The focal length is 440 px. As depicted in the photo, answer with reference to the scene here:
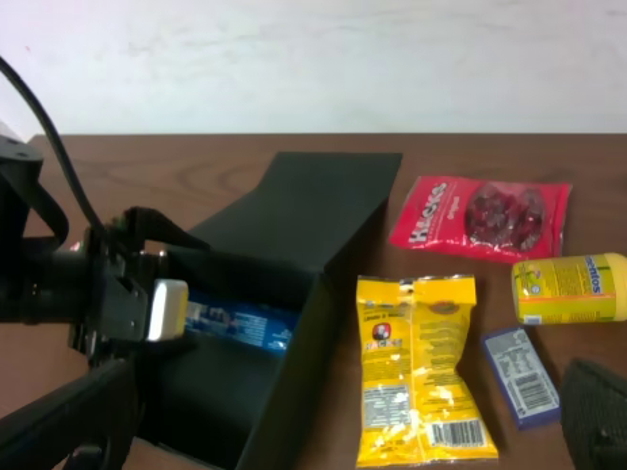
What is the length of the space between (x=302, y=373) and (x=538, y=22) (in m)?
0.43

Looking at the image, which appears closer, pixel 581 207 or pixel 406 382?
pixel 406 382

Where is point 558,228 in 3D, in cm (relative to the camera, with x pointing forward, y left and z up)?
(41.4, -24.0, 0.7)

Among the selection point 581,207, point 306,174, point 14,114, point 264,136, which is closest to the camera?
point 581,207

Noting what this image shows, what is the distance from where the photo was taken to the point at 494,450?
323mm

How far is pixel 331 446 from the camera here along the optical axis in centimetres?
38.4

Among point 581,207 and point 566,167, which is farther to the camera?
point 566,167

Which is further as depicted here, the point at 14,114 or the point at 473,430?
the point at 14,114

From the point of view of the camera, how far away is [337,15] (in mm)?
547

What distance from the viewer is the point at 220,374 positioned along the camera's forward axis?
466 millimetres

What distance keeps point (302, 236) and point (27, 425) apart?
40.5cm

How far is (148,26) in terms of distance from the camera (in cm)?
69.9

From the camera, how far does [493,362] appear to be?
35.7cm

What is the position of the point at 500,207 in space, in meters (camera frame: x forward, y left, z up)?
(0.436, -0.191, 0.028)

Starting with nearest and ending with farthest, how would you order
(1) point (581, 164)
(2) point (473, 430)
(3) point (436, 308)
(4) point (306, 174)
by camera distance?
(2) point (473, 430) → (3) point (436, 308) → (1) point (581, 164) → (4) point (306, 174)

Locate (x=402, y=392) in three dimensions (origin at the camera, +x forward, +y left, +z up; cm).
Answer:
(35.7, -7.4, -12.9)

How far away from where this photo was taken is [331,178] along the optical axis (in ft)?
1.97

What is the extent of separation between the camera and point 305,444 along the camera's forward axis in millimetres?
392

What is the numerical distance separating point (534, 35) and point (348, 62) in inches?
9.19

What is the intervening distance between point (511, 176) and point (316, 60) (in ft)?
1.01

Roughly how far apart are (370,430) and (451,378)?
80mm

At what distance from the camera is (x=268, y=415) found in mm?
343

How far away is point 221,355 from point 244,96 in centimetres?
43.1
